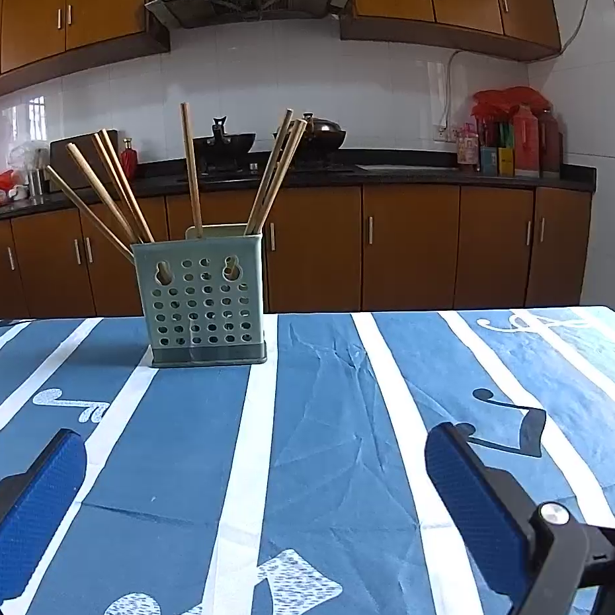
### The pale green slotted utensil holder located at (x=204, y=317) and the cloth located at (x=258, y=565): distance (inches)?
About 10.4in

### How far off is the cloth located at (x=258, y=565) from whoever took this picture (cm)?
About 20.9cm

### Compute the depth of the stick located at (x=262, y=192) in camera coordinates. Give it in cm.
About 36.2cm

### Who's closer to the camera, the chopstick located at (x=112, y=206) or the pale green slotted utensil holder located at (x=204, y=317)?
The chopstick

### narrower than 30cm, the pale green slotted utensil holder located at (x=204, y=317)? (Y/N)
Y

